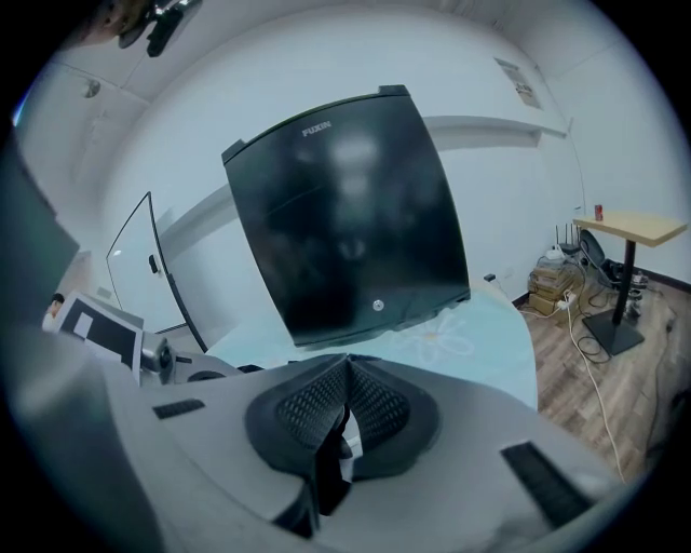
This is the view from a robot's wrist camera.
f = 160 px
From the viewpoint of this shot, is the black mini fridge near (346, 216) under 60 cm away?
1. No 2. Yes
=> 2
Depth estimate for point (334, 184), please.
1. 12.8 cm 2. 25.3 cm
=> 2
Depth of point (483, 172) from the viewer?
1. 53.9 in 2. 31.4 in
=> 2
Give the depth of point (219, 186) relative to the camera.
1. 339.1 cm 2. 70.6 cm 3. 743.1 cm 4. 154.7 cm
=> 2
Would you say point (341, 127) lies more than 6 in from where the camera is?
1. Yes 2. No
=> 1
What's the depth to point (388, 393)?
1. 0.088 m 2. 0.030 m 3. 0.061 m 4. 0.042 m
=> 3
